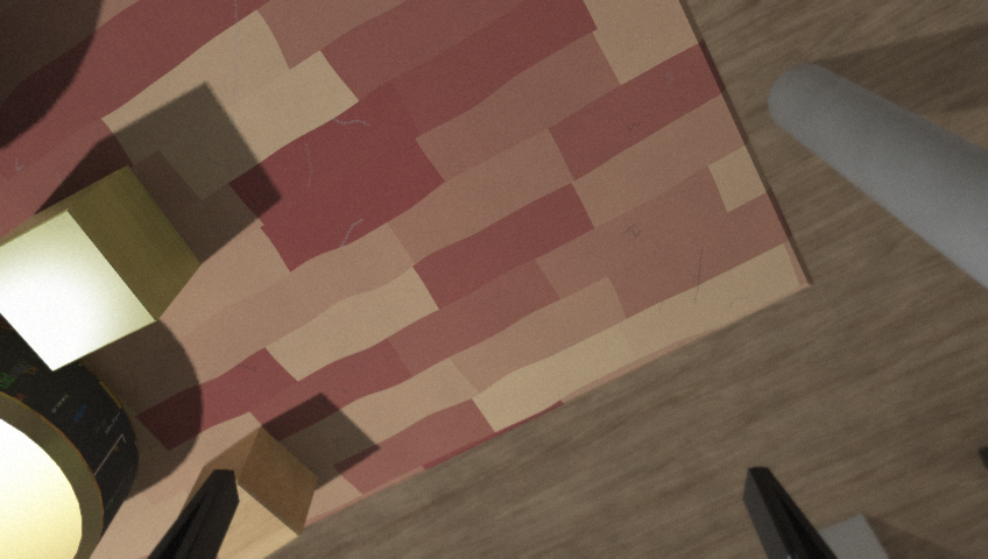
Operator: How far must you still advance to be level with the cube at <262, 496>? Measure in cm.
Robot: 8.1 centimetres.
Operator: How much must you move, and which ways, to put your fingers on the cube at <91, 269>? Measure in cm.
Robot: 9.8 centimetres left, 0.7 centimetres up, 7.1 centimetres forward.
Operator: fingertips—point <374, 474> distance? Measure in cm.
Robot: 14.3 centimetres.
